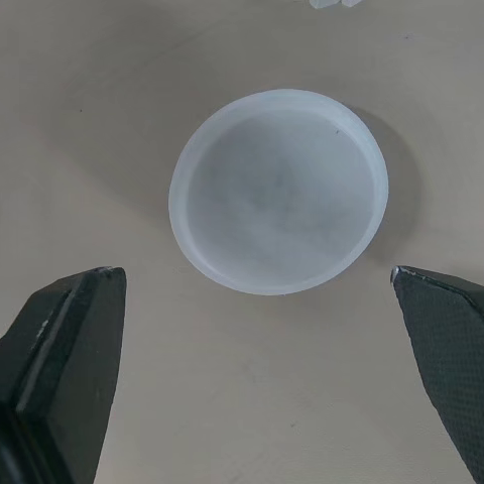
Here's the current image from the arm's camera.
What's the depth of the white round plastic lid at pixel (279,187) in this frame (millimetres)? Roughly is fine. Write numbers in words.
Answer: One hundred twenty-two millimetres
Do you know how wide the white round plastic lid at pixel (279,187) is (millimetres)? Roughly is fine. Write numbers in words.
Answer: Sixty-four millimetres
